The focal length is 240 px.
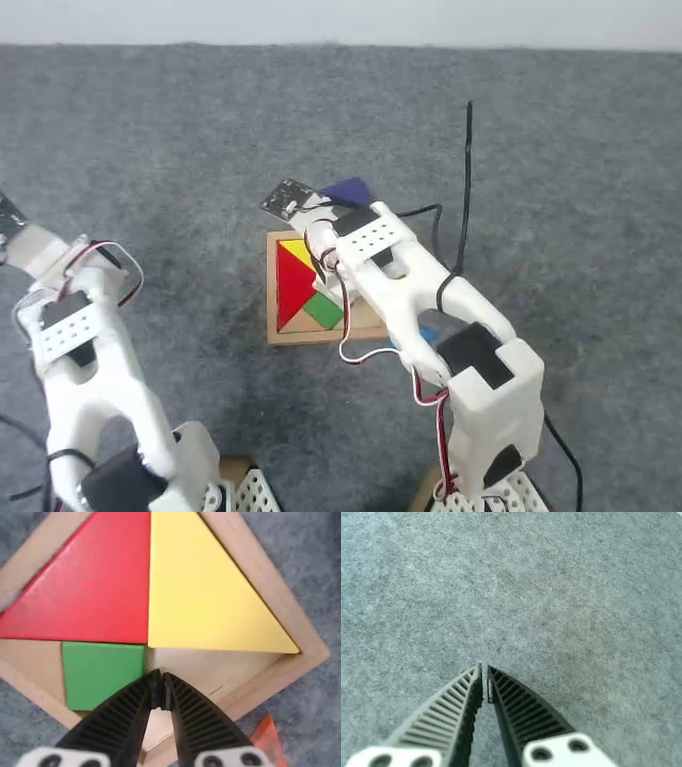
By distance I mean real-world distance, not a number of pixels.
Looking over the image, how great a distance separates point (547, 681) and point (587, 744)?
105mm

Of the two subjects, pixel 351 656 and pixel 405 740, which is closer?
pixel 405 740

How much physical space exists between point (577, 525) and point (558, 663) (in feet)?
0.46

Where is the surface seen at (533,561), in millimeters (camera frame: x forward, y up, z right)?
(210, 70, 20)

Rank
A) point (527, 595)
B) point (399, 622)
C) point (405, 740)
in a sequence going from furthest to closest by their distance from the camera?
1. point (527, 595)
2. point (399, 622)
3. point (405, 740)

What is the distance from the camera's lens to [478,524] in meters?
0.21

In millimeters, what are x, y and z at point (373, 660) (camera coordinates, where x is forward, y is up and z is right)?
(162, -13, -92)

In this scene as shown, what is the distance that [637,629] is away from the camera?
0.21m

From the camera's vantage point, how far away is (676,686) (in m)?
0.20

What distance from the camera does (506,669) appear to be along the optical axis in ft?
0.58

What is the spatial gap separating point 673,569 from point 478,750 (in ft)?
0.81

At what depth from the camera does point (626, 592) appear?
220 millimetres

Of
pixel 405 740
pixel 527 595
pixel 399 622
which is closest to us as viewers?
pixel 405 740

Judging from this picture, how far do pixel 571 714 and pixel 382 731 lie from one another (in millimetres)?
128

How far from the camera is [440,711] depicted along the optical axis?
9.5 centimetres

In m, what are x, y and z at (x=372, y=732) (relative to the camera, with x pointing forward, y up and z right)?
(0.151, -0.057, -0.086)

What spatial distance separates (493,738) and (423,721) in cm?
8.3

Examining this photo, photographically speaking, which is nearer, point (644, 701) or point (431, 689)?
point (431, 689)

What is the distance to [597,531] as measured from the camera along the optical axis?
9.28 inches

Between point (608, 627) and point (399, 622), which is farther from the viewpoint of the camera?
point (608, 627)

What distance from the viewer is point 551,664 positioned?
0.608 feet

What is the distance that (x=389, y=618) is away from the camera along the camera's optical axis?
0.562ft

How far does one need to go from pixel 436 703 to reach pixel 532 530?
18.3cm
